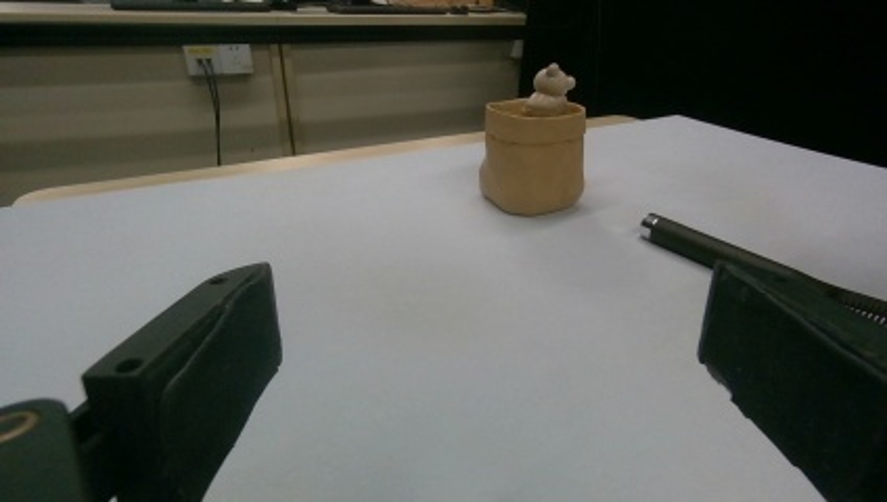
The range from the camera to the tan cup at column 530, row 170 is 333 mm.
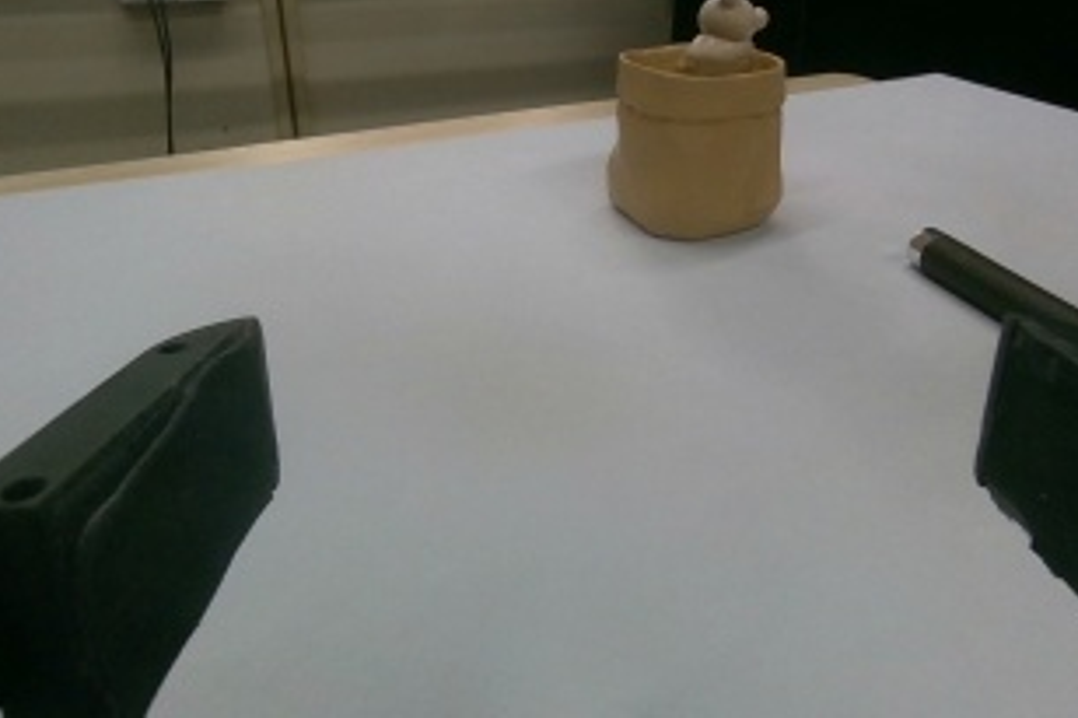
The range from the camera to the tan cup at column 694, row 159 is 332 mm.
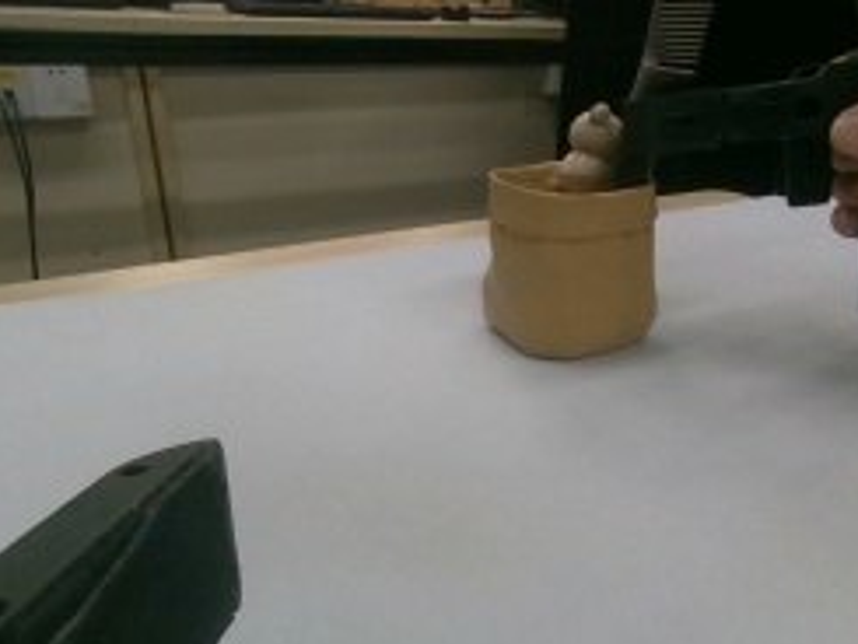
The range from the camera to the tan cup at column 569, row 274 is 329 mm.
